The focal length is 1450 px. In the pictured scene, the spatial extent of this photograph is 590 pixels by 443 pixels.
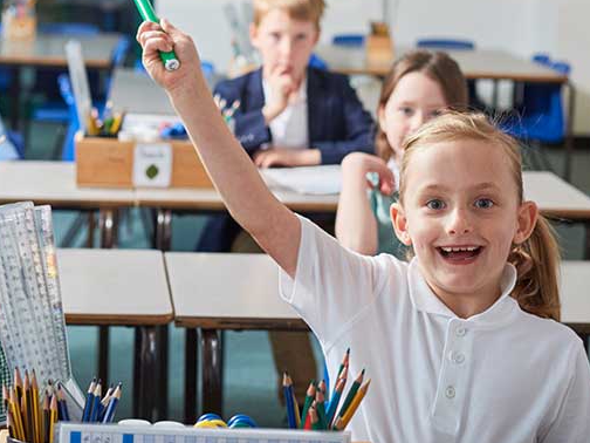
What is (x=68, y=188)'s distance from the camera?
3.60 metres

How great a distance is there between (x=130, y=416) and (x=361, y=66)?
11.6 feet

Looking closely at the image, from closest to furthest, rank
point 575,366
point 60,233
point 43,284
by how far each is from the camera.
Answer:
point 43,284, point 575,366, point 60,233

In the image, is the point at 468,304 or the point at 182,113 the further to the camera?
the point at 468,304

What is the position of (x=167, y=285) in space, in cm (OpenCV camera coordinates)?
(-24, 12, 278)

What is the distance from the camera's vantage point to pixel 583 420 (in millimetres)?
1776

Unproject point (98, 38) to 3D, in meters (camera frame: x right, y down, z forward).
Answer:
(-1.04, -0.97, 7.65)

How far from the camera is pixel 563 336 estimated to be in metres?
1.80

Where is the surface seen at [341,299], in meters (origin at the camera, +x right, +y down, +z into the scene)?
(0.06, 0.10, 1.78)

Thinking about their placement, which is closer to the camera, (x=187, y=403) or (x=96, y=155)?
(x=187, y=403)

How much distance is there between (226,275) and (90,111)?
99 centimetres

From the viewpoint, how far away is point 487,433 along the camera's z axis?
5.77 ft

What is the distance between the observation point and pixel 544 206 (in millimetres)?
3552

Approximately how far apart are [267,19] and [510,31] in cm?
550

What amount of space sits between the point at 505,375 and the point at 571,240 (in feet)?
15.4

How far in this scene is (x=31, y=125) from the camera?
9.39 meters

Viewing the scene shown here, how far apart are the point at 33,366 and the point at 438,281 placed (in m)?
0.62

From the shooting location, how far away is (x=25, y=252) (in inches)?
52.9

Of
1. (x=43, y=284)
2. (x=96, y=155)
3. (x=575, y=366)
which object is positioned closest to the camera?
(x=43, y=284)

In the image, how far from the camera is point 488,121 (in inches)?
76.1

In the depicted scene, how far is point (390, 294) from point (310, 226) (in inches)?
6.0

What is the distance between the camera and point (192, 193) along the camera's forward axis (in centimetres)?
358

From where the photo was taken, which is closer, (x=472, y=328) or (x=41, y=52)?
(x=472, y=328)
